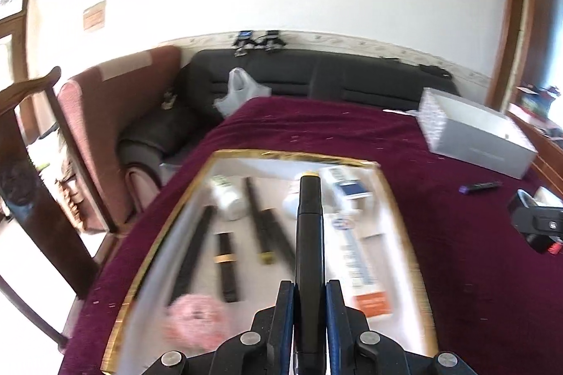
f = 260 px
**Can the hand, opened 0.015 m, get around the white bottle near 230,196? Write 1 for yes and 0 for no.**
0

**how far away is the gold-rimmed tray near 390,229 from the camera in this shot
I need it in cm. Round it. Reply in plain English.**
From the lens, the gold-rimmed tray near 390,229 is about 26 cm away.

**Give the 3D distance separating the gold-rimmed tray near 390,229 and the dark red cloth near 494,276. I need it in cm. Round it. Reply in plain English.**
Measured in 3D, the distance from the gold-rimmed tray near 390,229 to the dark red cloth near 494,276 is 16 cm.

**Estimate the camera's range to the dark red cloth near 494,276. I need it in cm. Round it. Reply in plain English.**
The distance from the camera to the dark red cloth near 494,276 is 26 cm.

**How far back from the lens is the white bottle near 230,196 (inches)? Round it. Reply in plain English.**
The range from the camera to the white bottle near 230,196 is 11 in.

